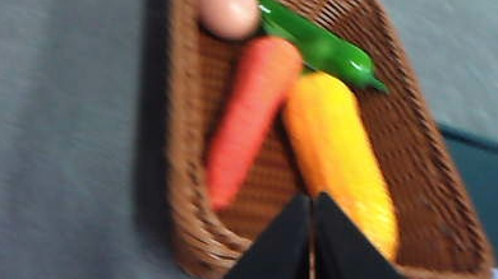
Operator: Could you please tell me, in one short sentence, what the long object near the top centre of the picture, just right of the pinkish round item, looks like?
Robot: It looks like a green pepper.
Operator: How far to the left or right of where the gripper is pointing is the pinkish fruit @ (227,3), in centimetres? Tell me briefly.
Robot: About 6.2 centimetres left.
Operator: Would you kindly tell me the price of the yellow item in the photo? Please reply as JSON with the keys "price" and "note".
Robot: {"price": null, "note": "The price can't be determined from this photo."}
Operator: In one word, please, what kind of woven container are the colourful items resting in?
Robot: Basket
